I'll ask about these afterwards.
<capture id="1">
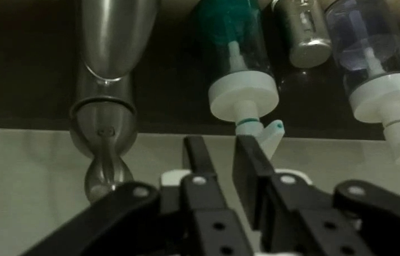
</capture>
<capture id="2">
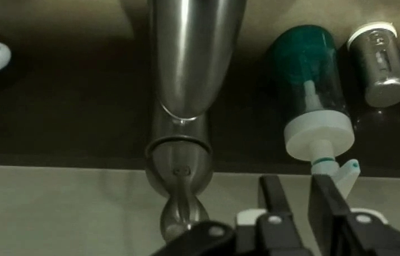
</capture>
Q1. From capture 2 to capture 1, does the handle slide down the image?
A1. no

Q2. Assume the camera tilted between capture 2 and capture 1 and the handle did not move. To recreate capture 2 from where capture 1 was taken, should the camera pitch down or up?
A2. up

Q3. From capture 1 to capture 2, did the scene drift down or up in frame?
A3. down

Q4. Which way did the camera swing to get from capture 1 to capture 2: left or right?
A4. left

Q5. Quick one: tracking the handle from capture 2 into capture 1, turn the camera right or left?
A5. left

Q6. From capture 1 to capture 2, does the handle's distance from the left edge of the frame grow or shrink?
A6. grow

